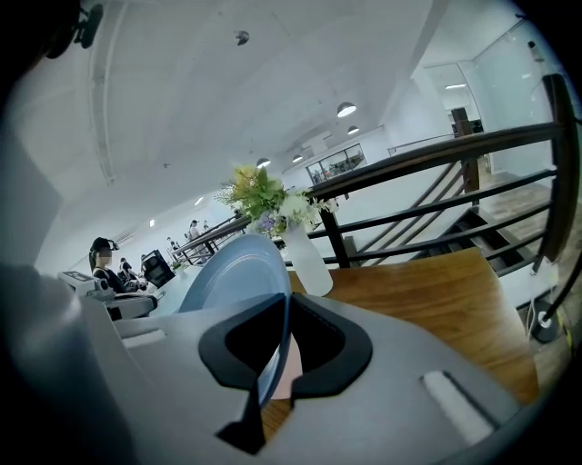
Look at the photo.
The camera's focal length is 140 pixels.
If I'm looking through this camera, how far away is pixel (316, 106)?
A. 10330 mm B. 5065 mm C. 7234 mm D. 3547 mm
D
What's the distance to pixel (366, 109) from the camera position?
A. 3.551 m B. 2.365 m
A
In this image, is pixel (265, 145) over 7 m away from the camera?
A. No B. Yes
A
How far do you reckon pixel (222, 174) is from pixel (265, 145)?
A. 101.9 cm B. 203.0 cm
B
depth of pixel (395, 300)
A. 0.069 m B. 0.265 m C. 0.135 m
B
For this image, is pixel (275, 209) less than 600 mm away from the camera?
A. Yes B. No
A
